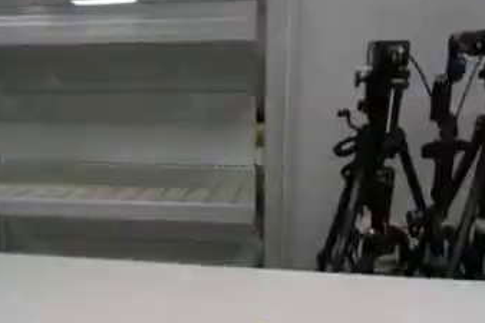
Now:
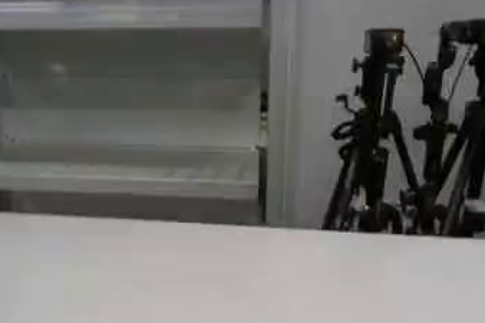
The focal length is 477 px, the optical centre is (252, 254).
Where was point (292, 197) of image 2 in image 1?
[291, 218]
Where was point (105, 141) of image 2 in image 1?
[95, 159]
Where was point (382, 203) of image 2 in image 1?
[388, 225]
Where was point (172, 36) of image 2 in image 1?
[165, 50]
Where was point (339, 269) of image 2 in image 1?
out of view
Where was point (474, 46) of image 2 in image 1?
[484, 58]
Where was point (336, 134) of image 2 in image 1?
[338, 150]
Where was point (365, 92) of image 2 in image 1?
[368, 108]
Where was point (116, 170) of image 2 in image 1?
[105, 191]
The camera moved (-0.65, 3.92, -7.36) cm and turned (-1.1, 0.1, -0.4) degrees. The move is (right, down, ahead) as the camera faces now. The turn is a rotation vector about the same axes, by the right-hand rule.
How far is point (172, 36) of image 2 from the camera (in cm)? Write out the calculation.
Same point in image 1: (165, 50)
Lens distortion: small
Corrected for the turn = (165, 50) rotated by (1.1, -0.1, 0.4) degrees = (165, 38)
Shift in x = 165 - 172 = -7 px, too small to triangulate
Estimated depth: about 132.3 cm
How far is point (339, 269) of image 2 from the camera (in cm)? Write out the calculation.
Same point in image 1: out of view, so can't triangulate
Estimated depth: about 50.8 cm
